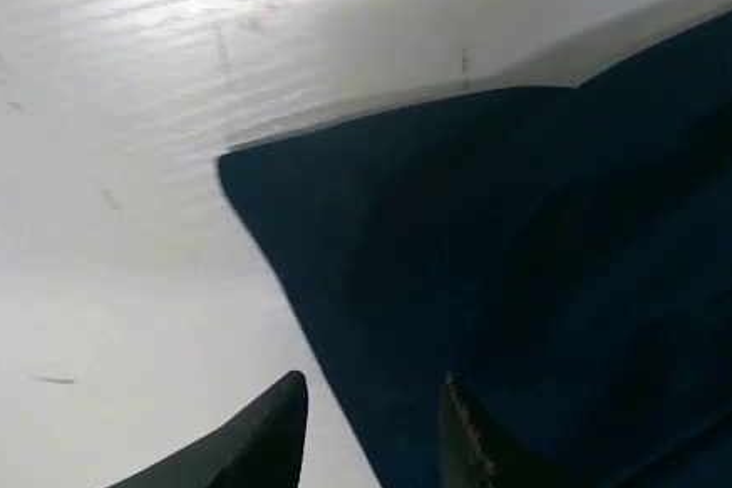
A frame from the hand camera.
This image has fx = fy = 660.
**My fingers vs the cloth at column 665, row 260: how far apart, left to right?
(1) left: 7.1 cm (2) right: 7.1 cm**
(2) right: 7.1 cm

**What's the along-axis gap between the gripper tips and the cloth at column 665, row 260? In centimeters, please.**
2.9 cm

